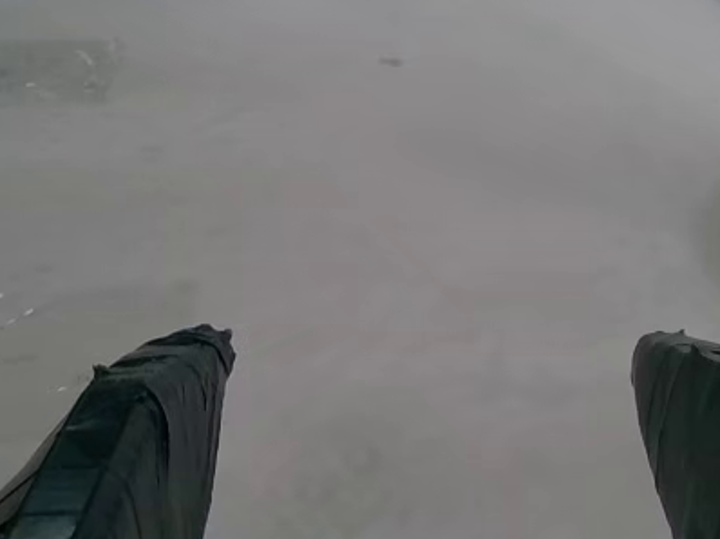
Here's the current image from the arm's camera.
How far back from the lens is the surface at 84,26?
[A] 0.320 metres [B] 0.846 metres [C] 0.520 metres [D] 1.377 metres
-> [A]
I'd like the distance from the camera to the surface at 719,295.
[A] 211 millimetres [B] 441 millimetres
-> [A]
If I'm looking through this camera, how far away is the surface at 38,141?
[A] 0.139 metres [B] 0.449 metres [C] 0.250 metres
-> [C]
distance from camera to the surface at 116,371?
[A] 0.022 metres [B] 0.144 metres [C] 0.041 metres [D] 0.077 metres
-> [D]
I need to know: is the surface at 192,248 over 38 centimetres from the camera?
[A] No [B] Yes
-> [A]
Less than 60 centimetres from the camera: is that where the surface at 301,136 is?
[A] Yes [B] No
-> [A]
